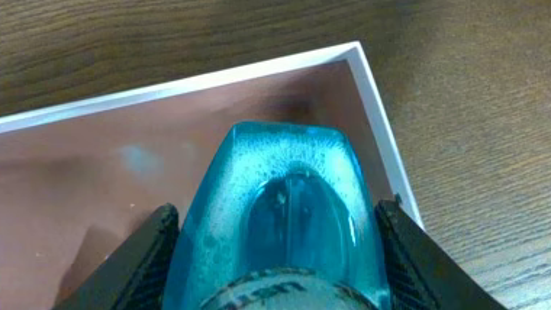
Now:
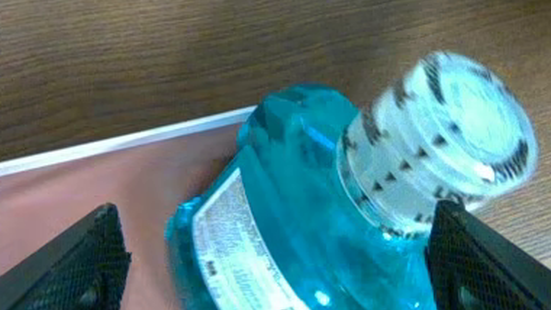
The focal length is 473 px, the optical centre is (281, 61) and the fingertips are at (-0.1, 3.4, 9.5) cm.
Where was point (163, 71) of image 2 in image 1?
[198, 24]
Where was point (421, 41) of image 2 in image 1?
out of view
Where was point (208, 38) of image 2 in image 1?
out of view
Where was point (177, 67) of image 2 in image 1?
[213, 20]
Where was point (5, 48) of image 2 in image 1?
out of view
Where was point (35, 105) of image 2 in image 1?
[69, 57]
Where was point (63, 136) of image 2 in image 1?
[97, 89]
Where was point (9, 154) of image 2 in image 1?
[46, 104]
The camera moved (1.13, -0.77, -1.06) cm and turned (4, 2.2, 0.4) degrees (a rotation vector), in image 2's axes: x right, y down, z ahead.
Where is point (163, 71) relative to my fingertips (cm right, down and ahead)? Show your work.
Match in image 1: (198, 24)
Lens distortion: small
Without the rotation = (198, 24) rotated by (-4, -2.2, -0.4) degrees = (179, 58)
Shift in x = 179 - 163 = 16 px
Pixels from centre = 179 - 281 = -102 px
Depth = (focal length * move right - pixels from centre * move ahead) / shift = (473 * 1.13 - (-102) * (-1.06)) / 16 = (534.49 - 108.12) / 16 = 426.37 / 16 = 26.6 cm
Right of the camera = (x - centre x) * depth / focal length = (163 - 281) * 26.6 / 473 = -6.6 cm
Down from the camera = (y - centre y) * depth / focal length = (71 - 61) * 26.6 / 473 = 0.6 cm
From the fingertips = (right, down, depth) - fingertips = (-6.6, 0.6, 26.6) - (-0.1, 3.4, 9.5) = (-6.5, -2.8, 17.1) cm
Would closing now pinch that exact spot? no
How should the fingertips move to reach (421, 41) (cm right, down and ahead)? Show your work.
Match in image 1: out of view, so can't triangulate
Depth ~ 30.7 cm
Right of the camera = (x - centre x) * depth / focal length = (421 - 281) * 30.7 / 473 = 9.1 cm
Down from the camera = (y - centre y) * depth / focal length = (41 - 61) * 30.7 / 473 = -1.3 cm
From the fingertips = (right, down, depth) - fingertips = (9.1, -1.3, 30.7) - (-0.1, 3.4, 9.5) = (9.2, -4.7, 21.2) cm
Would closing now pinch that exact spot? no
